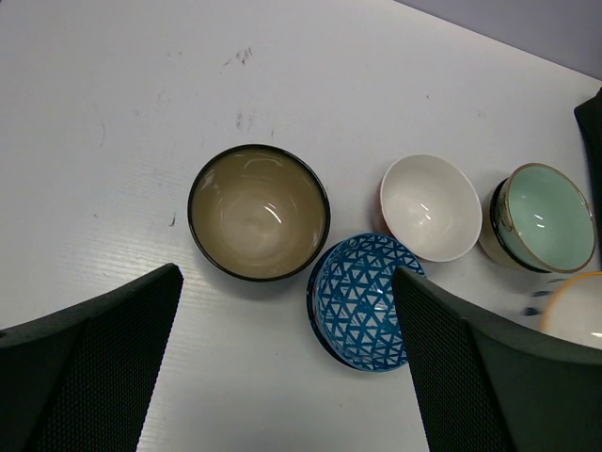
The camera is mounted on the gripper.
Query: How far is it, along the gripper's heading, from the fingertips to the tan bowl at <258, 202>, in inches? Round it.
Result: Approx. 7 in.
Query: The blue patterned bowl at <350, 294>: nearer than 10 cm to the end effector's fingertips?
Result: no
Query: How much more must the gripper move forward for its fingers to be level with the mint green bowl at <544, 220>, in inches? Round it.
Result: About 8 in along the axis.
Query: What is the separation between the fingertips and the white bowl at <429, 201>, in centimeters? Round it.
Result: About 31 cm straight-line.
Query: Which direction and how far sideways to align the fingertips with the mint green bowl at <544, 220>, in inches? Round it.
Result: 11 in right, approximately.
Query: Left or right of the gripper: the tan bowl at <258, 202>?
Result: It's left for the tan bowl at <258, 202>.
